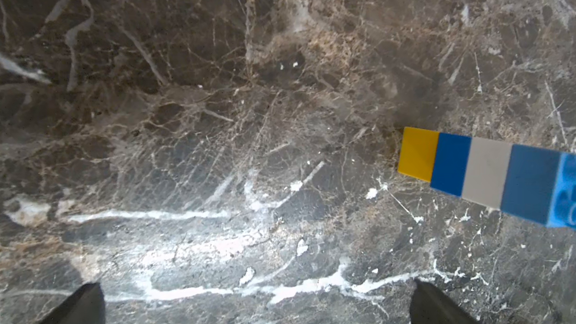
Operator: How far am I from the blue block at 451,156, measured at the fingertips?
[1] 281 mm
[2] 36 mm
[3] 71 mm
[4] 141 mm
Robot: 4
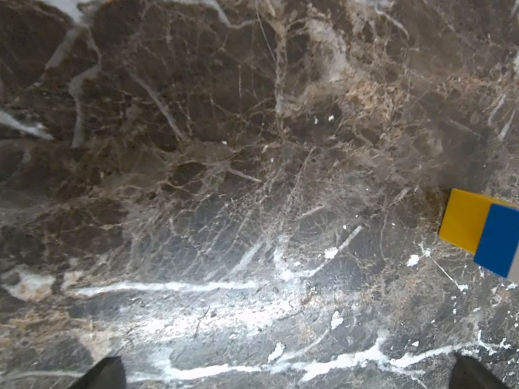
Operator: How far am I from the blue block at 506,220, measured at the fingertips?
[1] 137 mm
[2] 90 mm
Robot: 1
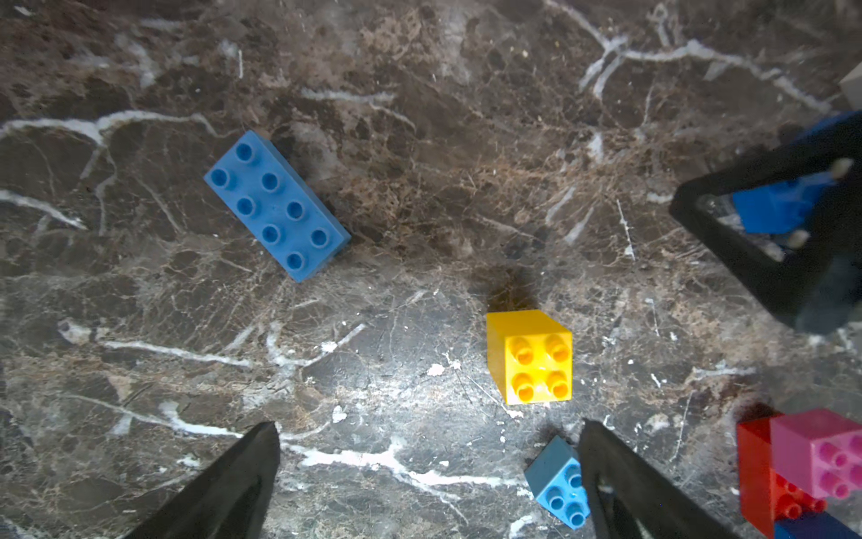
Operator: How far am I from the yellow brick at 528,341, measured at the fingertips?
[1] 136 mm
[2] 276 mm
[3] 66 mm
[4] 33 mm
Robot: 3
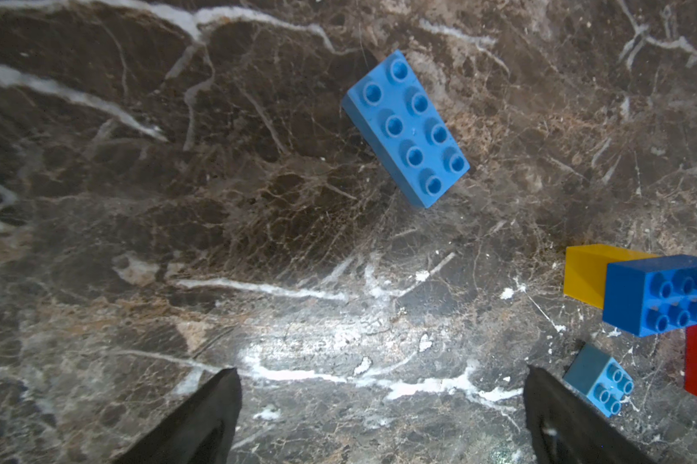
Operator: How far am I from the yellow brick at 586,258, measured at the fingertips?
[1] 224 mm
[2] 313 mm
[3] 160 mm
Robot: 3
